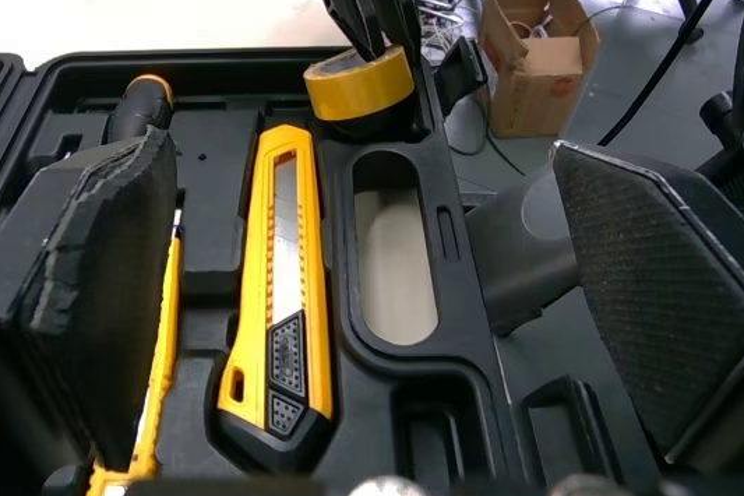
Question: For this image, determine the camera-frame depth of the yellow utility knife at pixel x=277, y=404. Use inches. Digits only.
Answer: 6.6

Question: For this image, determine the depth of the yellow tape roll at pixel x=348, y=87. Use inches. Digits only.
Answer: 9.2

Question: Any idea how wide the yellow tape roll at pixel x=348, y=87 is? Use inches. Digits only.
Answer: 1.8

